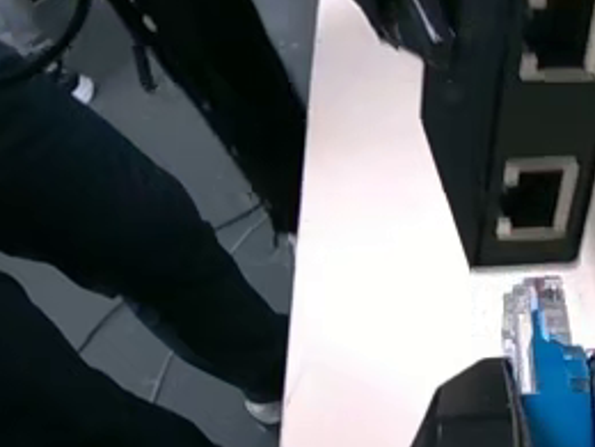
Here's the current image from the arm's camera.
1. Find the distance between point 527,301 and the camera. Round it. Reply in plain English.
The camera sees point 527,301 at a depth of 10 centimetres.
2. How far into the scene is point 104,202, counting from the camera? Round it. Reply in plain English.
In camera coordinates, point 104,202 has a depth of 91 centimetres.
3. Calculate the distance from point 506,411 to point 104,202. Round it. Reply in plain English.
A straight line from point 506,411 to point 104,202 would be 86 centimetres long.
4. What depth would a depth sensor at the camera report for point 538,92? Round it. Reply in plain English.
In camera coordinates, point 538,92 has a depth of 12 centimetres.
